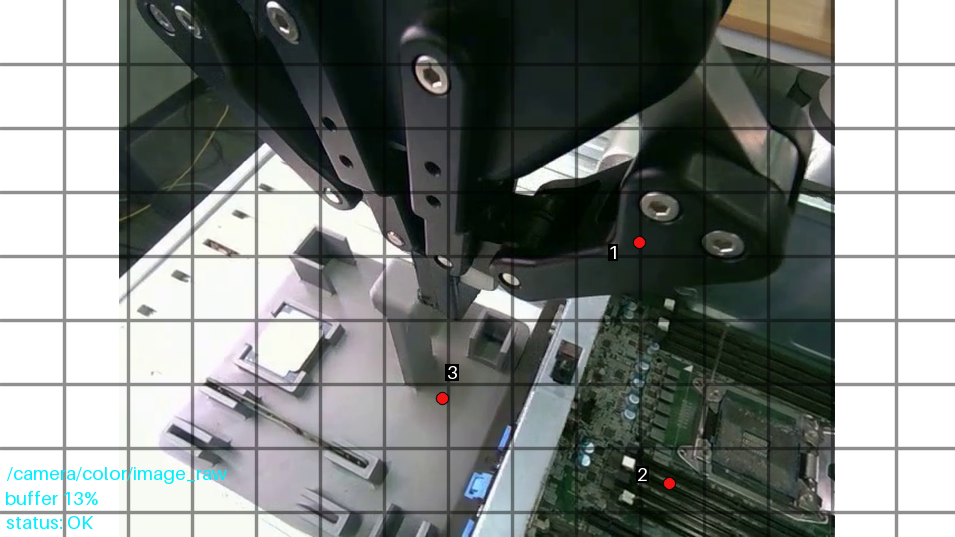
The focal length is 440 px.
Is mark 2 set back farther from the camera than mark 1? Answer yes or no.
yes
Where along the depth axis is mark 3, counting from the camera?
about 13.5 in
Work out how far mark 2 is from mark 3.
about 6.8 in
